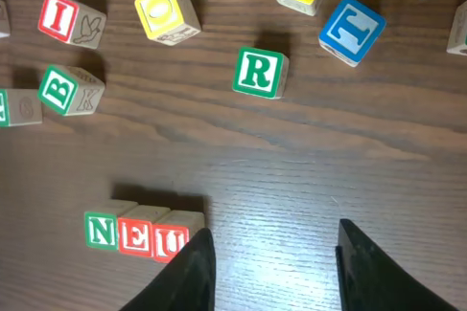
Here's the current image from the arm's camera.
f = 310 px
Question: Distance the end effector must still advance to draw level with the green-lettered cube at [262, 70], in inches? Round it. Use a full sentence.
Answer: Looking down the gripper's axis, the fingertips are behind the green-lettered cube at [262, 70] by 5 inches.

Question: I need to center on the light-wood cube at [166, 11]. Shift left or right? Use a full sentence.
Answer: Relative to my fingers, the light-wood cube at [166, 11] is on my left.

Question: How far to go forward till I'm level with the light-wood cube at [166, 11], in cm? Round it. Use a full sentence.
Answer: Ignoring sideways offset, the light-wood cube at [166, 11] is ahead of the fingertips along the tool axis by 15 centimetres.

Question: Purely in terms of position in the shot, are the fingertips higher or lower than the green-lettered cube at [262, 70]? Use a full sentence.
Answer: The fingertips are lower in the shot.

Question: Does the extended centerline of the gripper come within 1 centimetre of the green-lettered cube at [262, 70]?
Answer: Nope

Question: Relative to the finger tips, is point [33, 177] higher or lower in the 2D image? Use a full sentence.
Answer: In the 2D image, point [33, 177] appears higher than the finger tips.

